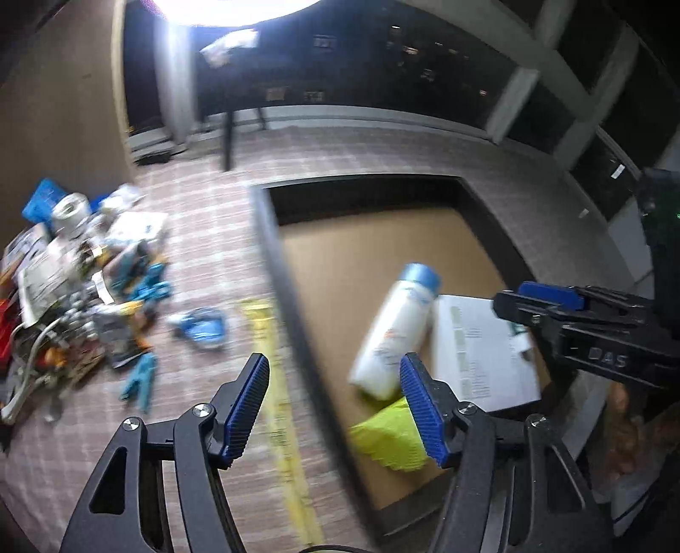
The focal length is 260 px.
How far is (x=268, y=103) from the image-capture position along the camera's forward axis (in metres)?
0.41

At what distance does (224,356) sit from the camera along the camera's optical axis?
0.21 m

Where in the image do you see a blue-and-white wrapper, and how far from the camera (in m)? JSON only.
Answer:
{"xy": [202, 327], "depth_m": 0.216}

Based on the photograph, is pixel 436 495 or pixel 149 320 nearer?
pixel 436 495

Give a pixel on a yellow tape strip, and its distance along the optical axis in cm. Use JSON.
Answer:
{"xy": [276, 390], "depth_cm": 20.8}

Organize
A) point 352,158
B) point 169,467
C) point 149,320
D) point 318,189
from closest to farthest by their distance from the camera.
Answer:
point 169,467 → point 149,320 → point 318,189 → point 352,158

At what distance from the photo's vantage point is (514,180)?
52.7cm

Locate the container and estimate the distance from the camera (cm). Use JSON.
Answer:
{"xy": [271, 255], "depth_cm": 22.0}

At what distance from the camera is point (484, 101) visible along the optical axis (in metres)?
0.53

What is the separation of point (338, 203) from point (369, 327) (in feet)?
0.53

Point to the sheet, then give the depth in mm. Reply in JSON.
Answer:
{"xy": [480, 353], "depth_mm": 211}

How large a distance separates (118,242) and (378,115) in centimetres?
55.6

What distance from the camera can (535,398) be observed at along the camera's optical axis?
0.648 feet

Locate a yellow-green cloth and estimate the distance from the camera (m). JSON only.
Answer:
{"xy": [389, 438], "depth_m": 0.168}

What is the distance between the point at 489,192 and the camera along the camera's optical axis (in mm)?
449

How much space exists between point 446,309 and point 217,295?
0.22 meters

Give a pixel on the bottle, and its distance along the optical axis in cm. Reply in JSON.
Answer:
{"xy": [395, 336], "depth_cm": 22.4}

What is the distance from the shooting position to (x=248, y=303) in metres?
0.24

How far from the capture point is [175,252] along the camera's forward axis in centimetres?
25.4

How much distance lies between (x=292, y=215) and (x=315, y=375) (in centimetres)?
19.9

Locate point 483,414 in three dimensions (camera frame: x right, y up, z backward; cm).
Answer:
(4.8, -4.0, -6.7)

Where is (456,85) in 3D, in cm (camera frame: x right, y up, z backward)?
(31.9, 52.9, -47.1)

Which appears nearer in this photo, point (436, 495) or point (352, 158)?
point (436, 495)
